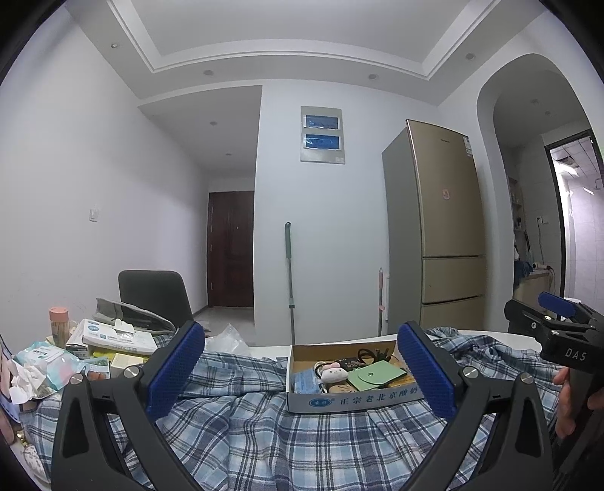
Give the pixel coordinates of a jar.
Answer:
(59, 324)

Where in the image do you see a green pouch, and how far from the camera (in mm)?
(372,374), 345 mm

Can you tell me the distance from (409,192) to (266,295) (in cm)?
110.7

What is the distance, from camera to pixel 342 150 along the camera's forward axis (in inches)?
61.90

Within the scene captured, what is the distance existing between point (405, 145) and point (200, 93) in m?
1.763

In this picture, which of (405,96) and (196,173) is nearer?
(405,96)

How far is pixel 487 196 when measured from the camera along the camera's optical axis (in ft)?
4.191

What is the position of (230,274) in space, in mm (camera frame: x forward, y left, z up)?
(4051, 1282, -352)

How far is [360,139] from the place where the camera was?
1586 millimetres

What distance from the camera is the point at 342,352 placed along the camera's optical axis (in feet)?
1.504

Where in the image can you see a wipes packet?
(49,360)

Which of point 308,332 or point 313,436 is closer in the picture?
point 313,436

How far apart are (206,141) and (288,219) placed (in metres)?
2.004

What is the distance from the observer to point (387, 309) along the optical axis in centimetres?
157.1

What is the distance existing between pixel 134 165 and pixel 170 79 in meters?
0.884

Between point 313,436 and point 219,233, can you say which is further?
point 219,233

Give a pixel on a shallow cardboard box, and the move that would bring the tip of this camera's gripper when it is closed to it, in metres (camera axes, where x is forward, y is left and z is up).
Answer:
[350, 402], offset (0.147, -0.070, -0.175)

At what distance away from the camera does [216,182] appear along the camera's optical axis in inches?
159.90

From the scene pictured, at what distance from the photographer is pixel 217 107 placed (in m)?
1.840

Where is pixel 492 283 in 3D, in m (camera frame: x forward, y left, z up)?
(1.247, -1.381, -0.209)

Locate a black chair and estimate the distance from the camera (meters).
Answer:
(155, 294), 0.848 meters

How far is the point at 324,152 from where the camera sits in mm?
1563

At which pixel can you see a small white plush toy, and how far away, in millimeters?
[332,372], 337 millimeters
